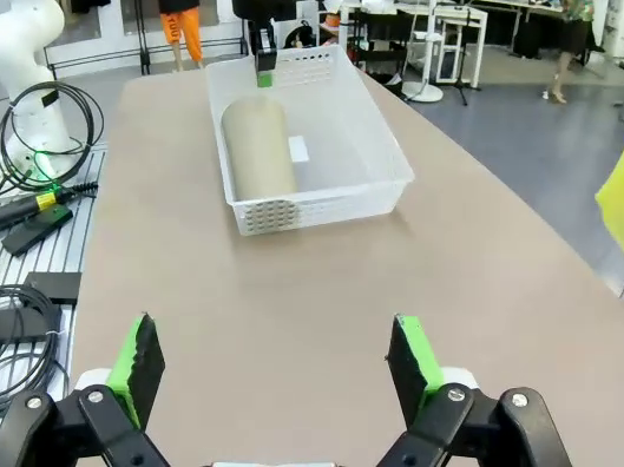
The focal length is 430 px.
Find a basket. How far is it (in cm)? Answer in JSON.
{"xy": [353, 172], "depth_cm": 62.0}
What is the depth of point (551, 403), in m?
0.295
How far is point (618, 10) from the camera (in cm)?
417.5
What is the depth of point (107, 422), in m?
0.085
